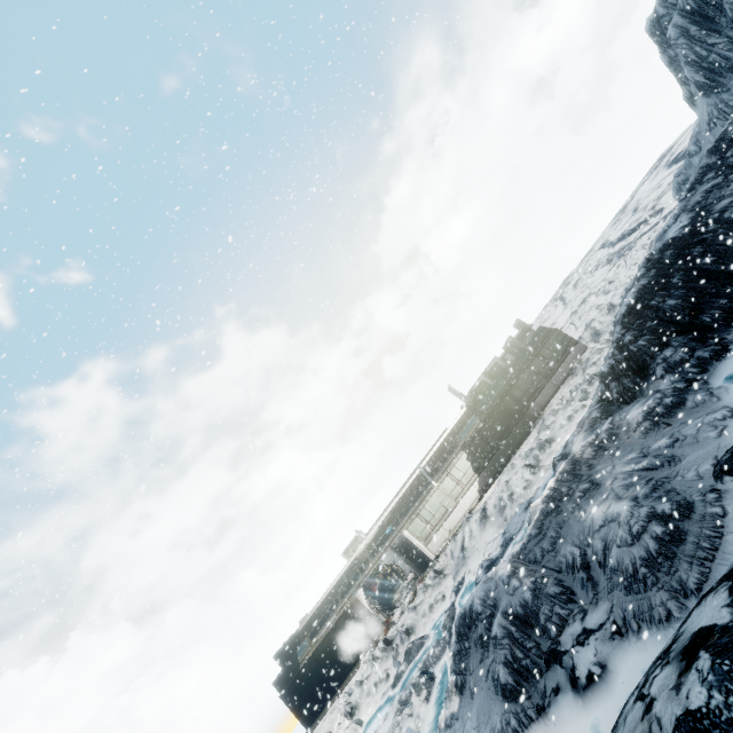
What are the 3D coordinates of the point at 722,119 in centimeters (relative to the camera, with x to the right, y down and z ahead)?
(2188, -1518, 2255)

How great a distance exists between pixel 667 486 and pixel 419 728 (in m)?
11.4

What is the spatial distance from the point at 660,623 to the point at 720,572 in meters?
1.37

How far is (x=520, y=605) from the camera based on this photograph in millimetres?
9336

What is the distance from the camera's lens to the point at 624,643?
698 centimetres

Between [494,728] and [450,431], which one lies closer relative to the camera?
[494,728]

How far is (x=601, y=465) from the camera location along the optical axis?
11109 millimetres

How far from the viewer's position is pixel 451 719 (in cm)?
1047

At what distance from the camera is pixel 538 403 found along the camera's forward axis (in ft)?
84.6

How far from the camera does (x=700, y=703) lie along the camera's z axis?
3758 millimetres

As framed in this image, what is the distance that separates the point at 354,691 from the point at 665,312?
24.5 metres

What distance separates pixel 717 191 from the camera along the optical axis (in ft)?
51.6

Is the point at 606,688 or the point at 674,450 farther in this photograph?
the point at 674,450

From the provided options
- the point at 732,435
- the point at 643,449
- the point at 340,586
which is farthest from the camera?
the point at 340,586

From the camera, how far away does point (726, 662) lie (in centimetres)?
380

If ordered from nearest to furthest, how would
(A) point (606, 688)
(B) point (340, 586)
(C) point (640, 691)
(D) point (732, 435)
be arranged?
(C) point (640, 691), (A) point (606, 688), (D) point (732, 435), (B) point (340, 586)

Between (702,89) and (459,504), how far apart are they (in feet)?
101

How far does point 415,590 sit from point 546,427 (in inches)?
524

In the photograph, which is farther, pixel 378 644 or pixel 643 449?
pixel 378 644

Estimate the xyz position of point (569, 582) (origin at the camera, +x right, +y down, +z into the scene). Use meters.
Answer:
(4.99, 5.30, 8.99)

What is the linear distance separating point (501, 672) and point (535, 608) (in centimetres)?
168

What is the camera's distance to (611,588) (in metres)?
7.79

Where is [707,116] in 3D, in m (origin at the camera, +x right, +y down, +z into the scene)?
(21.99, -16.15, 23.66)
